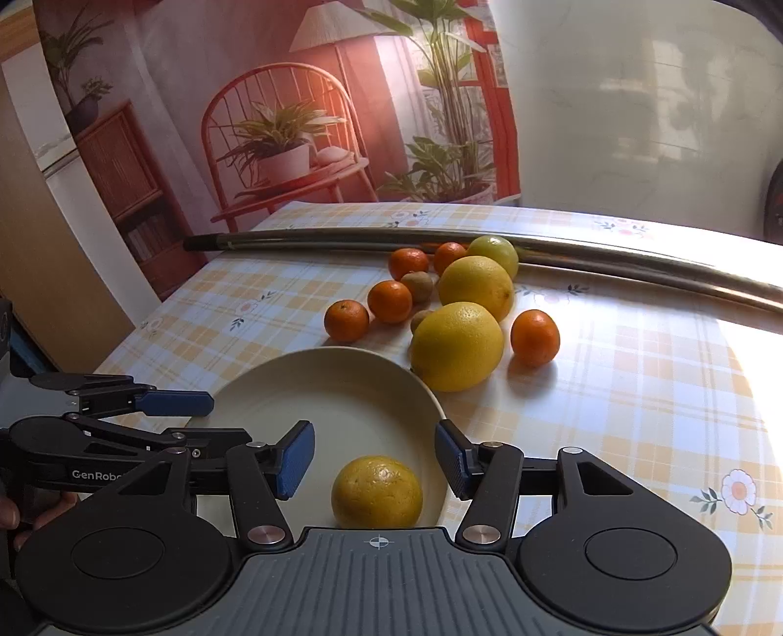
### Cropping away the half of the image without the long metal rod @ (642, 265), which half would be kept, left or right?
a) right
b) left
a)

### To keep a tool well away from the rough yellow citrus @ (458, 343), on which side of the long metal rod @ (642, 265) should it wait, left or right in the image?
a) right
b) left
a)

